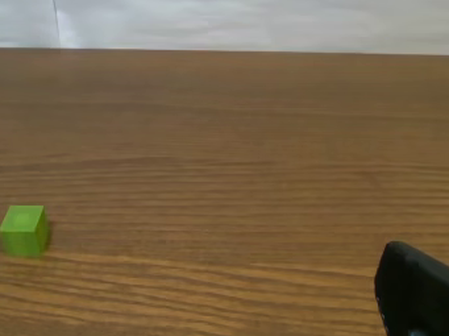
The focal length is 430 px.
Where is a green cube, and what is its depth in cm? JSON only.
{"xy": [24, 229], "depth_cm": 30.5}
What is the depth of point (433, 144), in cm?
42.0
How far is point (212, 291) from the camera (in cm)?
28.7
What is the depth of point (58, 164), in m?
0.414
